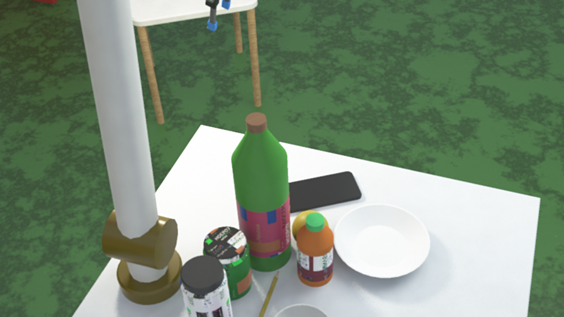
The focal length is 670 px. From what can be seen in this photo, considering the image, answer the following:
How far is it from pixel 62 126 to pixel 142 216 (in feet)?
5.511

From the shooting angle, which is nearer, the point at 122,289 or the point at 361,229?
the point at 122,289

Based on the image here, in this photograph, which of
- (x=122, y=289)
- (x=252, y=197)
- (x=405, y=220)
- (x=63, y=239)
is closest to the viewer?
(x=252, y=197)

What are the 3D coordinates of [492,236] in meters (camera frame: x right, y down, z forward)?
(0.378, 0.140, 1.199)

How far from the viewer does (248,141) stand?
989 millimetres

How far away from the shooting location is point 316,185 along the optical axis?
1294 millimetres

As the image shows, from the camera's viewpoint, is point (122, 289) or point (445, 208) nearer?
point (122, 289)

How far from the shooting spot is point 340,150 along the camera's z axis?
2.404m

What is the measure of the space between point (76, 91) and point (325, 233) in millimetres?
1919

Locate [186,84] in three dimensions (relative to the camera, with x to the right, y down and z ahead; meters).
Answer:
(-0.389, -0.302, 2.722)

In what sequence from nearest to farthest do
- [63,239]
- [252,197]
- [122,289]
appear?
[252,197]
[122,289]
[63,239]

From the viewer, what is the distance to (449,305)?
1097 mm

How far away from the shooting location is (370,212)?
122.8 centimetres

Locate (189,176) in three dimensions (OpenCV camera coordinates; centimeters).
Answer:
(-18.5, 3.6, 133.7)

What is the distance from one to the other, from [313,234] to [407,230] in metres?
0.226

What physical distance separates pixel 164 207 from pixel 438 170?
1.288 metres

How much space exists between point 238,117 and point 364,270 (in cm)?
150.0

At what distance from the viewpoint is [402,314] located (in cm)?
108.8

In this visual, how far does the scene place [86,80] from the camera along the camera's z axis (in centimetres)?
276.5

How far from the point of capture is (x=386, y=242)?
1.192 metres

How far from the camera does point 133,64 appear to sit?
88.1cm

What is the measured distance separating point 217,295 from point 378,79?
1.865 metres
